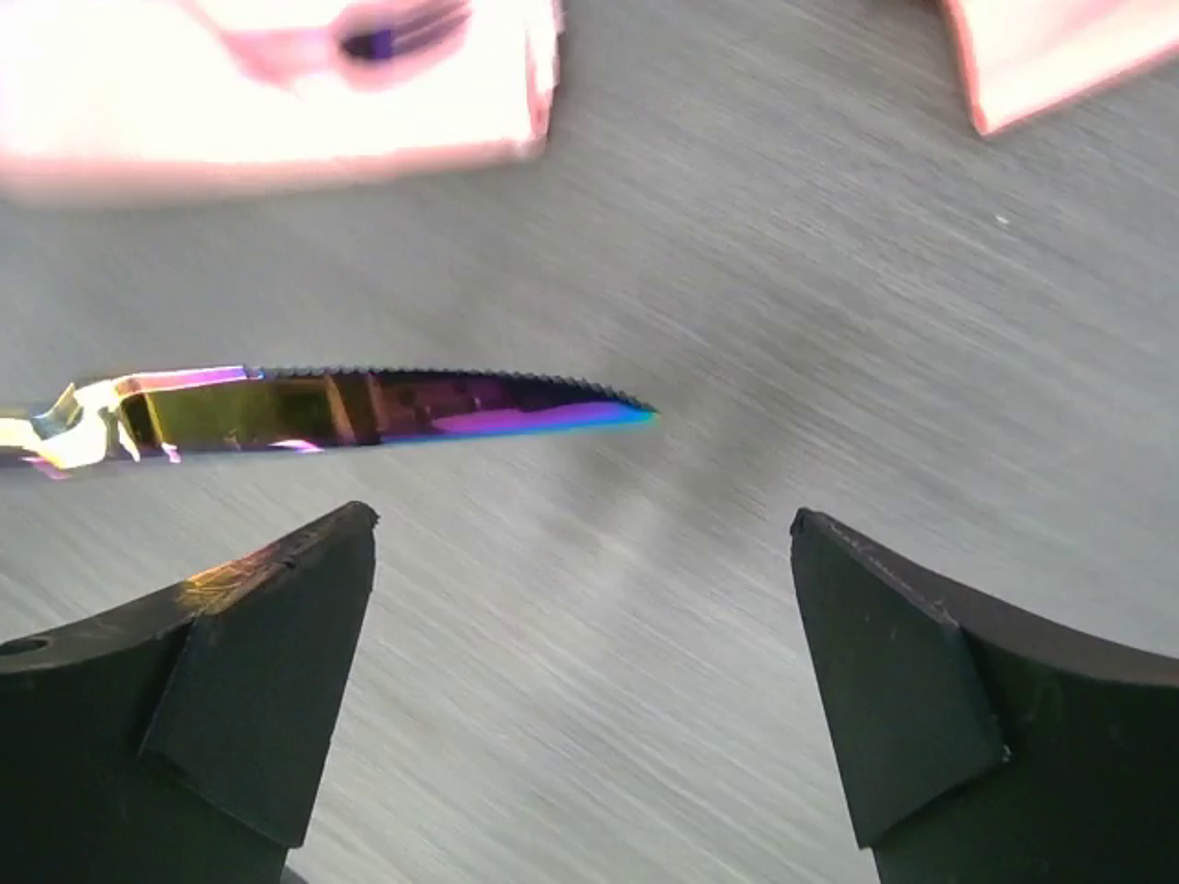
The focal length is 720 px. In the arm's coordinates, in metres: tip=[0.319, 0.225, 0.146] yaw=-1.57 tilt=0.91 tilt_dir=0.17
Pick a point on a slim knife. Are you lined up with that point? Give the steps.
Slim knife: at (153, 415)
Going straight down, the gripper lands at: (656, 495)
Offset right in the picture ~ -0.080 m
Offset up in the picture ~ 0.022 m
Picture right, in the arm's axes = (cos(yaw), sin(yaw)) = (cos(-1.57), sin(-1.57)) = (0.001, -1.000)
Picture up, in the arm's axes = (-sin(yaw), cos(yaw)) = (1.000, 0.001)
Move = offset right * picture right + offset up * picture up = -0.080 * (0.001, -1.000) + 0.022 * (1.000, 0.001) = (0.022, 0.080) m
Target = tip + move = (0.319, 0.225) + (0.022, 0.080) = (0.341, 0.305) m
Distance to move = sqrt(0.022**2 + 0.080**2) = 0.083 m
Lined up (within 0.02 m)? 0.083 >= 0.02, so no
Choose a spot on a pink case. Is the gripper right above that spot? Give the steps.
Pink case: at (133, 100)
Going straight down, the gripper lands at: (656, 495)
Offset right in the picture ~ -0.231 m
Offset up in the picture ~ 0.169 m
Picture right, in the arm's axes = (cos(yaw), sin(yaw)) = (cos(-1.57), sin(-1.57)) = (0.001, -1.000)
Picture up, in the arm's axes = (-sin(yaw), cos(yaw)) = (1.000, 0.001)
Move = offset right * picture right + offset up * picture up = -0.231 * (0.001, -1.000) + 0.169 * (1.000, 0.001) = (0.169, 0.231) m
Target = tip + move = (0.319, 0.225) + (0.169, 0.231) = (0.488, 0.456) m
Distance to move = sqrt(0.169**2 + 0.231**2) = 0.286 m
Lined up (within 0.02 m)? 0.286 >= 0.02, so no
